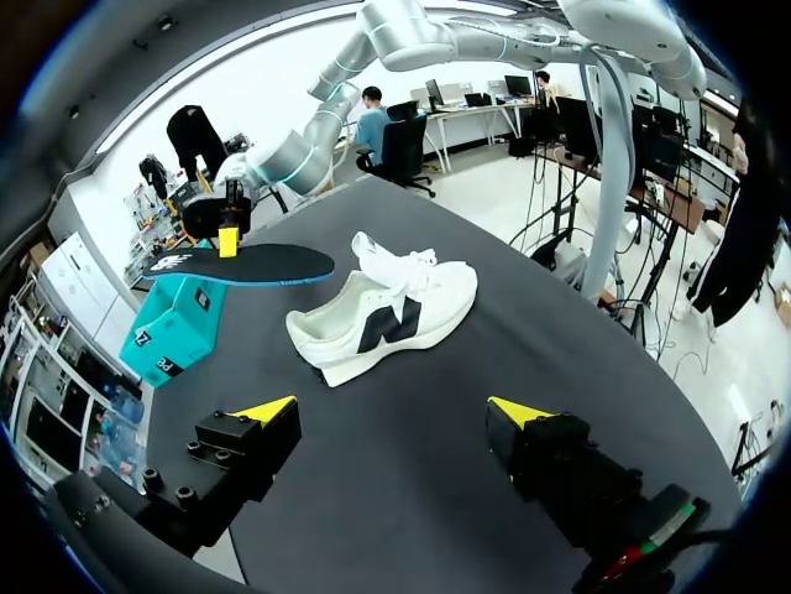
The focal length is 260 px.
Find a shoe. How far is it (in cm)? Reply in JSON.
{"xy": [408, 302], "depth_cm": 35.2}
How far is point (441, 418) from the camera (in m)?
0.30
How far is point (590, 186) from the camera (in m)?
2.01
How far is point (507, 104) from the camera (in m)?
2.61
